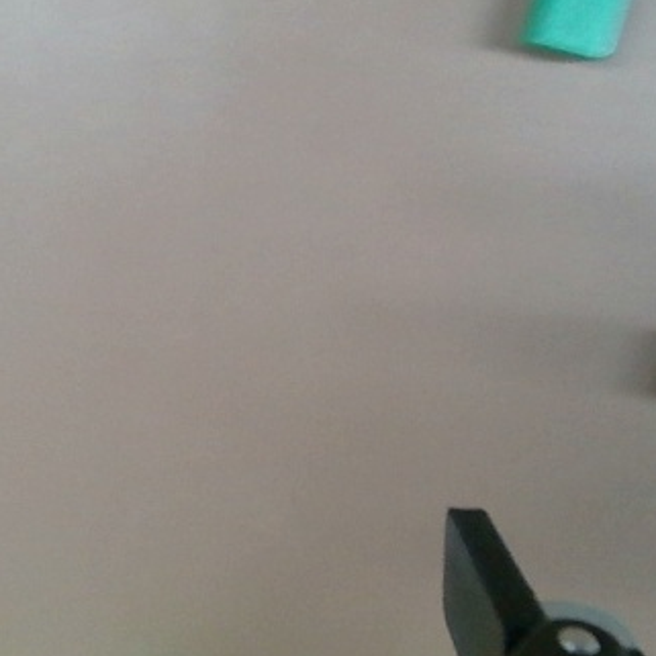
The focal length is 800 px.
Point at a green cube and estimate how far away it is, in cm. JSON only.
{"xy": [577, 13], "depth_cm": 51.6}
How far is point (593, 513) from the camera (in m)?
0.648
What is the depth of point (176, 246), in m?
0.617
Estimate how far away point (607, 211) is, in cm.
59.4
